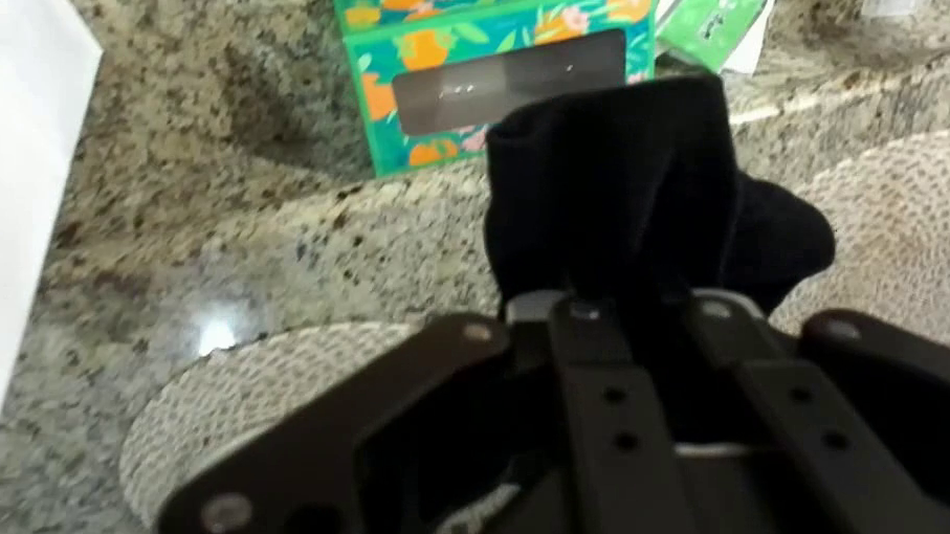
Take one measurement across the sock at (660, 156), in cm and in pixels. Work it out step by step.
True span ≈ 4.1 cm
Edge pixels: (659, 300), (661, 77)
Span in pixels = √((661 − 659)² + (300 − 77)²) = 223 px
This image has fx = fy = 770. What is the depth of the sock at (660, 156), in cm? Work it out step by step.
Distance from the camera = focal length × true span ÷ span in pixels = 770 × 4.1 ÷ 223 = 14.2 cm
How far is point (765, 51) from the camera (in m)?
0.70
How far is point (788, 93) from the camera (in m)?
0.64
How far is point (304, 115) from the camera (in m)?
0.65
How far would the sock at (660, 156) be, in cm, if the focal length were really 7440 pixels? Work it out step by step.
Distance from the camera = focal length × true span ÷ span in pixels = 7440 × 4.1 ÷ 223 = 136.8 cm
